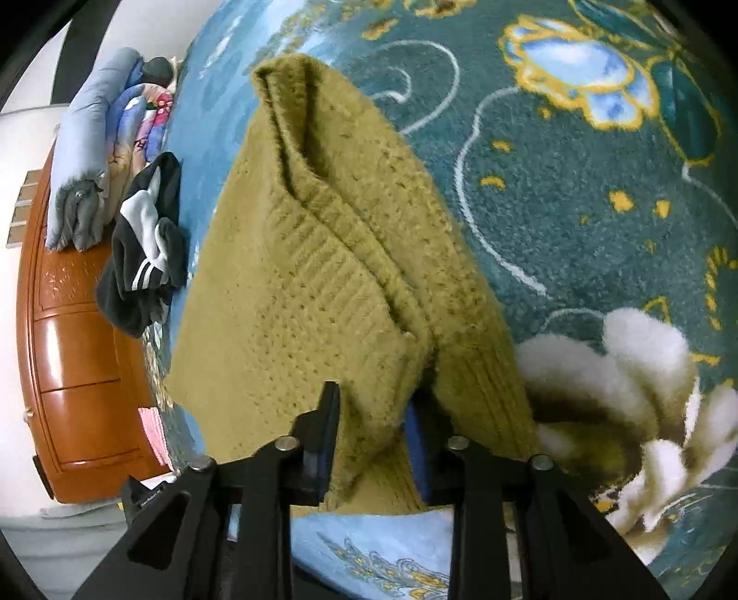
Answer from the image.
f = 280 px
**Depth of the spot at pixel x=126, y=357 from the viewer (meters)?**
0.720 m

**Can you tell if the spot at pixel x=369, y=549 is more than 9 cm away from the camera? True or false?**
True

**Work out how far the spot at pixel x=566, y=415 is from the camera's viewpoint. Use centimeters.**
8.7 cm

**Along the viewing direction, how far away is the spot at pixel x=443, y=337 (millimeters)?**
111 mm

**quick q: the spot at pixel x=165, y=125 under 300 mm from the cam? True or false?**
False

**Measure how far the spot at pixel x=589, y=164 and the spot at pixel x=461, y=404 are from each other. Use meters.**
0.110 m

